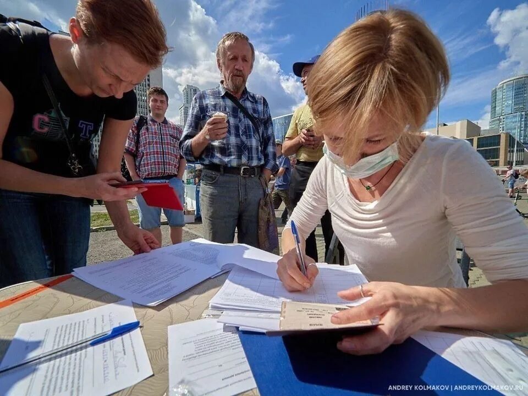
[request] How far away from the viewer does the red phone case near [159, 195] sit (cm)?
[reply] 70.0 cm
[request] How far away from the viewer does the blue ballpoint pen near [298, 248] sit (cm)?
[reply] 57.5 cm
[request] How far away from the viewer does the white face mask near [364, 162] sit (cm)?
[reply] 61.7 cm
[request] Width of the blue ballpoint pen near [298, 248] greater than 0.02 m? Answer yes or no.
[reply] No
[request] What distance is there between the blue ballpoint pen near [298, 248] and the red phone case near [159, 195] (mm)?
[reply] 316 mm
